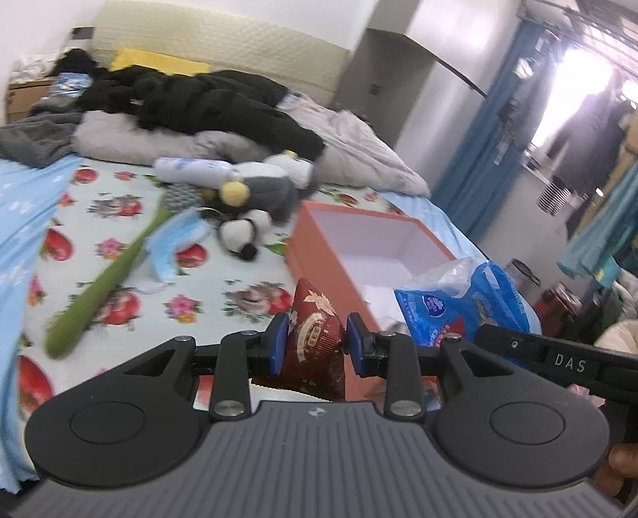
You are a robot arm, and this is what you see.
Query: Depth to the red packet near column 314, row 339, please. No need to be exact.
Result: approx. 13 centimeters
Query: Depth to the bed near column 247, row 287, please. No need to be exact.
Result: approx. 49 centimeters
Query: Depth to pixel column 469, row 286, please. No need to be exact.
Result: approx. 20 centimeters
